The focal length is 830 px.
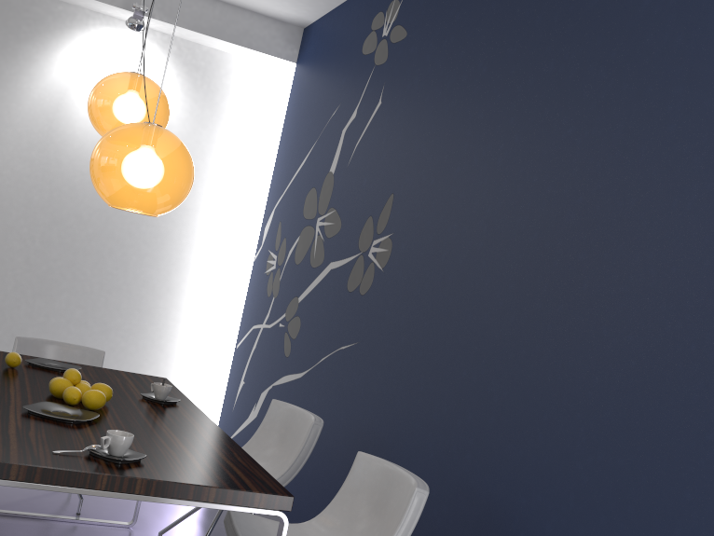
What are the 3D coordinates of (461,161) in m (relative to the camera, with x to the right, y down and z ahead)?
(0.50, -0.50, 3.94)

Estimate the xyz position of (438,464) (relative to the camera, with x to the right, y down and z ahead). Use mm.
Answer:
(346, 839, 3584)

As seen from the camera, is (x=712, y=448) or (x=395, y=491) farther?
(x=395, y=491)

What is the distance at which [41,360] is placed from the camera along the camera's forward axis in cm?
389

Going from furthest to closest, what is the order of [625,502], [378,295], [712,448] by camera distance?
[378,295] → [625,502] → [712,448]

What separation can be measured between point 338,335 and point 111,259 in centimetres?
256

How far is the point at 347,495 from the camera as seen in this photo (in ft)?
10.7

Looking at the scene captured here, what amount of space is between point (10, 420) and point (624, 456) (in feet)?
6.34

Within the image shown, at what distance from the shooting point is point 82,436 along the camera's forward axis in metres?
2.59

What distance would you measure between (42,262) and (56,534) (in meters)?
2.92

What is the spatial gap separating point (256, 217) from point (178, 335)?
1183 millimetres

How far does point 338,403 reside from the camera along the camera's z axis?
463cm

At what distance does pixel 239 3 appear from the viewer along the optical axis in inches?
254

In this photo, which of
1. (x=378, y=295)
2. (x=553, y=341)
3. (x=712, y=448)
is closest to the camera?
(x=712, y=448)

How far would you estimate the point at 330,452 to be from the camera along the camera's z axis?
4.60m

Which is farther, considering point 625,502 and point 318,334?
point 318,334

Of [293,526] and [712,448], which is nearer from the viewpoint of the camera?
[712,448]

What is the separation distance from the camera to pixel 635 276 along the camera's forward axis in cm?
275

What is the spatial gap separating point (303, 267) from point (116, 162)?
3.00m

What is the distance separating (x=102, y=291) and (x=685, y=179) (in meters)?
4.95

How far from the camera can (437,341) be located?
12.5ft

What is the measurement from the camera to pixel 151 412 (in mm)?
3264

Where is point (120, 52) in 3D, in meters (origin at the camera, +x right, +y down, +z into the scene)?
(-1.89, -1.72, 6.47)
